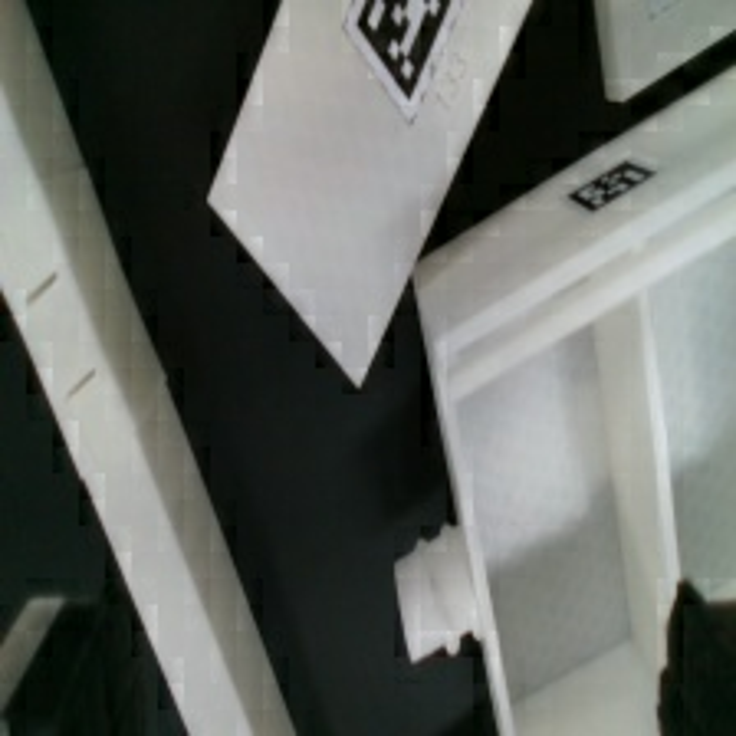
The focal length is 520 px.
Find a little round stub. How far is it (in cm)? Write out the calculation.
Position in the image: (438, 602)
Opposite edges: (400, 600), (471, 587)
Apparent size = √((471 - 400)² + (600 - 587)²) = 72 px
True size ≈ 2.4 cm
Distance from the camera = focal length × true size / apparent size = 520 × 2.4 / 72 = 17.3 cm
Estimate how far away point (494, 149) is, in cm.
18.9
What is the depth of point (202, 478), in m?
0.205
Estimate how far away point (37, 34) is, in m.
0.175
